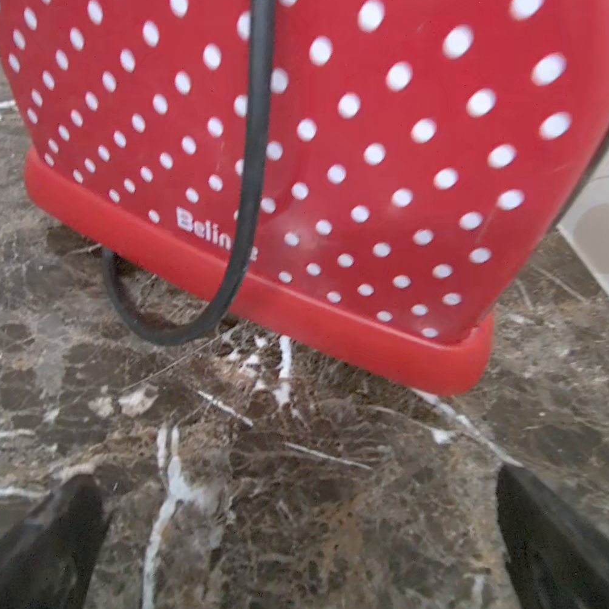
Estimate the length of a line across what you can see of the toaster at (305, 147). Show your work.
Real size ≈ 24.8 cm
Endpoints: (31, 147), (608, 147)
Size in pixels = 608 - 31 = 577 px
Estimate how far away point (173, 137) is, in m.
0.16
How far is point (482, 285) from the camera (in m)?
0.15
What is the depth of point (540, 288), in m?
0.27
